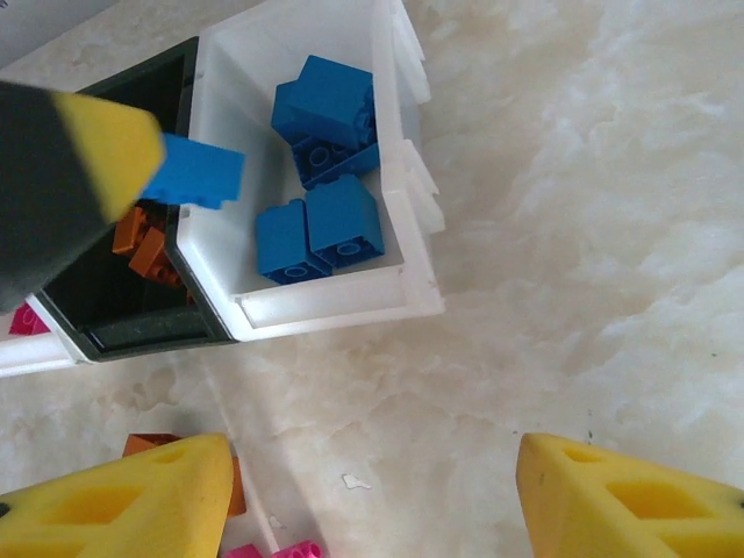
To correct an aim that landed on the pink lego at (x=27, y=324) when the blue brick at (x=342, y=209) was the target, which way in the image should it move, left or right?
right
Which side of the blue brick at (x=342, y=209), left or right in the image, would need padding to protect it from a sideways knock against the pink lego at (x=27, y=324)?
left
